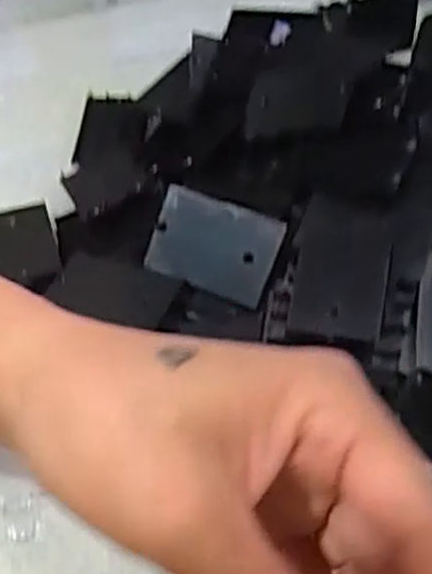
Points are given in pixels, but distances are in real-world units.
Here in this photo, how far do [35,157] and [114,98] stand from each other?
0.061 meters

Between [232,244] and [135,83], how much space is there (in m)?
0.150

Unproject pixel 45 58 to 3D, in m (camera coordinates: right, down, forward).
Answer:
(-0.101, -0.130, 0.471)

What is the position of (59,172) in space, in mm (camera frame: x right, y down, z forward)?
(-80, -56, 400)

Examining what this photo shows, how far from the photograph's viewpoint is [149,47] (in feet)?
1.535

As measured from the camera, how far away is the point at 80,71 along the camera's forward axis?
1.507ft

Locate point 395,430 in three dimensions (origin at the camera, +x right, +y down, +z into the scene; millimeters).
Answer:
(39, 32, 168)

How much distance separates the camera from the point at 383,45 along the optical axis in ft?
1.280

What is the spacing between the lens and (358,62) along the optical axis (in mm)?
377

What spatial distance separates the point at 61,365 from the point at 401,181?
20.9 cm

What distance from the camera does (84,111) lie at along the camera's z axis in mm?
444

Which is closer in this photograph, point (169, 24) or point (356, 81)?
point (356, 81)

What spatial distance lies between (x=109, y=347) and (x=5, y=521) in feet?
0.434

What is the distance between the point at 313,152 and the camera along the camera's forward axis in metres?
0.360

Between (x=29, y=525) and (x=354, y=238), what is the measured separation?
179mm

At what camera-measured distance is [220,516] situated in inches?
6.31

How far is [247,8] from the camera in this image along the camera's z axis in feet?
1.600

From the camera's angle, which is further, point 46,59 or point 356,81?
point 46,59

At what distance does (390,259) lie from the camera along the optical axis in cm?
33.1
